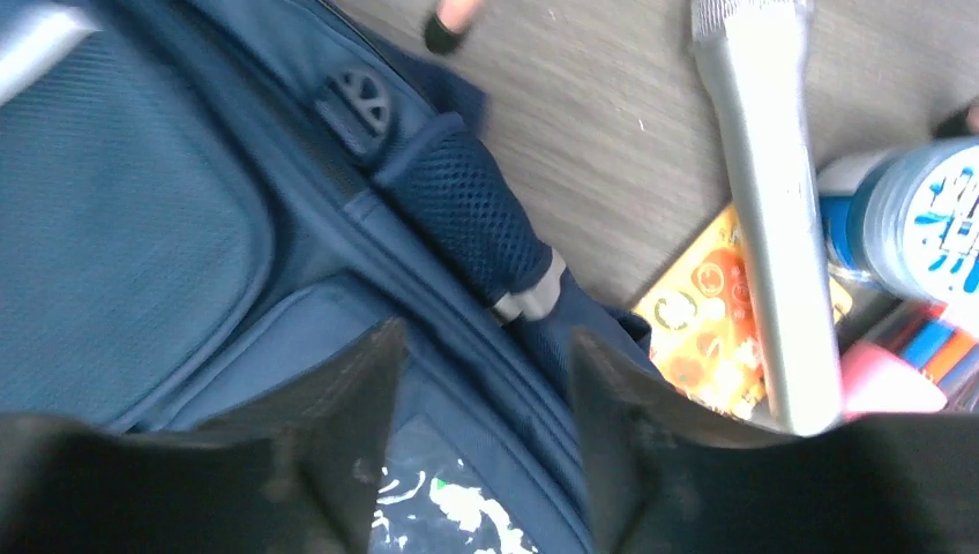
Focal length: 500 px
What is the distance that the fingertips are from the blue-and-white bottle seen at (924, 219)?
1: 34 centimeters
2: 18 centimeters
Answer: 2
if the hand moves 10 centimeters straight ahead, does it still fall short of the orange booklet seen at (704, 329)
1: No
2: Yes
Answer: 1
Which direction and how far sideways to align the fingertips with the orange booklet seen at (704, 329)?
1: right 11 centimeters
2: left 11 centimeters
Answer: 1
